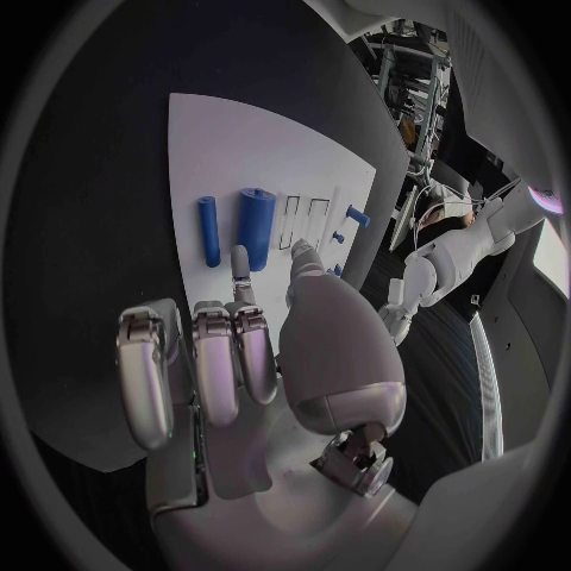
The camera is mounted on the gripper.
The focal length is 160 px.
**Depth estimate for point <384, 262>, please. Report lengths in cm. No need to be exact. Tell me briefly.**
Seen from the camera, point <384, 262> lies at a depth of 197 centimetres.

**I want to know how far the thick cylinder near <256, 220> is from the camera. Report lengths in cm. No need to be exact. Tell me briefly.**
The thick cylinder near <256, 220> sits 13 centimetres from the camera.

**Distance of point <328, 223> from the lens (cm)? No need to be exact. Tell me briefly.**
The depth of point <328, 223> is 26 centimetres.

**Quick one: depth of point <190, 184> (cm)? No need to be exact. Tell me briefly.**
The distance between the lens and point <190, 184> is 11 centimetres.

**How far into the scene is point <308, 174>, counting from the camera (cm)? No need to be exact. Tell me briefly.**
Relative to the camera, point <308, 174> sits at a depth of 18 centimetres.

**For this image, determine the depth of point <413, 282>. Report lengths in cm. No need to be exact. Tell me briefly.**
Point <413, 282> has a depth from the camera of 28 centimetres.

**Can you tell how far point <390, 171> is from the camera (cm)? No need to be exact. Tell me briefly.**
The camera sees point <390, 171> at a depth of 38 centimetres.

